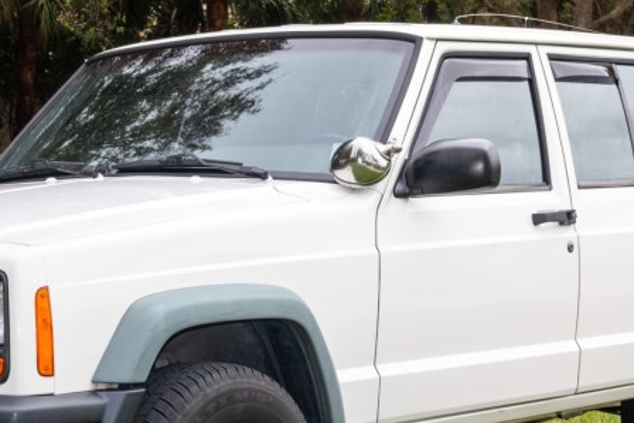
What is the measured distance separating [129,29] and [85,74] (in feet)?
55.6

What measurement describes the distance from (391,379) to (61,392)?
4.50 ft

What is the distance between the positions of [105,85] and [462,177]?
65.1 inches

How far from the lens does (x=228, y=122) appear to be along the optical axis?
17.6 ft

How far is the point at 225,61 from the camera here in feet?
18.6

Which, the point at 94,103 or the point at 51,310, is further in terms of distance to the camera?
the point at 94,103

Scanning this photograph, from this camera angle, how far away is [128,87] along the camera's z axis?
5.83 meters

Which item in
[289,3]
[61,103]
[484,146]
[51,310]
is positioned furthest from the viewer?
[289,3]

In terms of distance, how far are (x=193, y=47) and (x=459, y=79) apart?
1.04 m

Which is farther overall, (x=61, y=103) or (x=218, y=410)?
(x=61, y=103)

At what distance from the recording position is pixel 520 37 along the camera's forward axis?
233 inches

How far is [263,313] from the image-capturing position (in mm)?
4505

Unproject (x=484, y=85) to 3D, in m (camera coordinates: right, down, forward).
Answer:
(0.62, -0.47, 5.71)

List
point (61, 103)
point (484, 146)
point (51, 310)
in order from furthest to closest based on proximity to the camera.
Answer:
point (61, 103)
point (484, 146)
point (51, 310)

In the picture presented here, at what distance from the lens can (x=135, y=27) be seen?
897 inches

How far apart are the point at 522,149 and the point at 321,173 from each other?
1087 mm

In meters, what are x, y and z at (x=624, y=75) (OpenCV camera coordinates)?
(1.29, -0.57, 6.53)

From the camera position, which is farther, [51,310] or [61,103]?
[61,103]

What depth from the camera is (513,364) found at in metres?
5.52

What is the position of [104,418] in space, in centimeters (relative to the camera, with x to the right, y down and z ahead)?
(-57, 55, 405)

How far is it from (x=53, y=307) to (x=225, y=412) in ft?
2.16

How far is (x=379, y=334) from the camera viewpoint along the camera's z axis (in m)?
4.99

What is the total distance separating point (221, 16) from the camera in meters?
22.5
